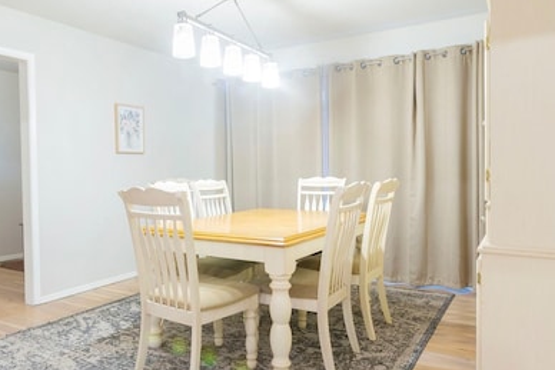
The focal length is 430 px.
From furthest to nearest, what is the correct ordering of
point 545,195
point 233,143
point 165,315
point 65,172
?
point 233,143, point 65,172, point 165,315, point 545,195

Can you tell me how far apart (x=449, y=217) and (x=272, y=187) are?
180 cm

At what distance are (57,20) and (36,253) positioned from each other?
193cm

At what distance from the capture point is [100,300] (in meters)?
3.51

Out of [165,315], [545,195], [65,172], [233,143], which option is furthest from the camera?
[233,143]

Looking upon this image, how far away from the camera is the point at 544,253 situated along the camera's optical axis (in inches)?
58.7

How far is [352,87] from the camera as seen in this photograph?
416 cm

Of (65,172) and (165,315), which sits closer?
(165,315)

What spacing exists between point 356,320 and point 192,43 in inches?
81.2

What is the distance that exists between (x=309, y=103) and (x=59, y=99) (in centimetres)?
230

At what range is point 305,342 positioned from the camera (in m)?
2.57

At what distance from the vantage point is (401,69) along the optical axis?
12.9 feet

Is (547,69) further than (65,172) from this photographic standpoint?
No

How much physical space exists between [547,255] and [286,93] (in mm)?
3338

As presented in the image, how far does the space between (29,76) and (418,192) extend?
337 centimetres

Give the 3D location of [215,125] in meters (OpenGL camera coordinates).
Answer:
(-0.74, 0.70, -5.05)

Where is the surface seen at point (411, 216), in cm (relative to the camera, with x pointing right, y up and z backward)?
(120, -29, -388)

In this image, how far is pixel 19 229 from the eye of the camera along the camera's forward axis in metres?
5.41

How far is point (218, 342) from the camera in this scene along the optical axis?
253 centimetres

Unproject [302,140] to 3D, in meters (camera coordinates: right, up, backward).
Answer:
(0.25, 0.45, -4.42)

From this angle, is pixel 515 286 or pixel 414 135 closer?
pixel 515 286

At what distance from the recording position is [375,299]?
3.42 metres

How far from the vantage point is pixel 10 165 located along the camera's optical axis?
5402 millimetres
